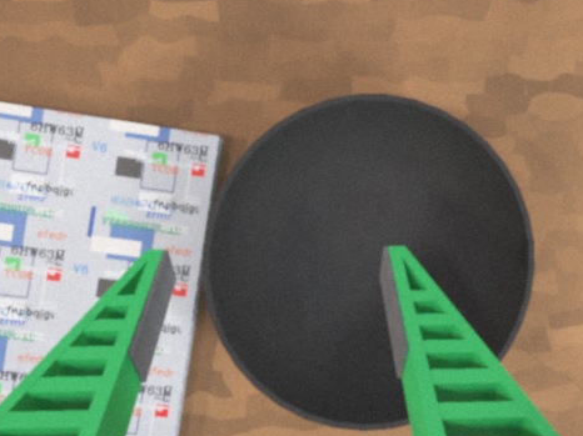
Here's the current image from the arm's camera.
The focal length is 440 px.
Estimate how much forward motion is left before the fingertips come level with the book. Tell me briefly.
It's 5.9 centimeters.
Estimate how much forward motion is left before the fingertips come level with the bowl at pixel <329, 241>. Tell me briefly.
It's 8.3 centimeters.
Estimate how much forward motion is left before the fingertips come level with the spot at pixel <272, 58>. Tell me briefly.
It's 14.8 centimeters.
Which way, and how far, should the hand shift sideways to be centered on the book? Tell me briefly.
Roughly 13.9 centimeters left.
To center the gripper on the bowl, go left or right? Tell me briefly.
Right for the bowl.
Is the gripper currently to the right of the spot at pixel <272, 58>, so that it must move left?
Yep.
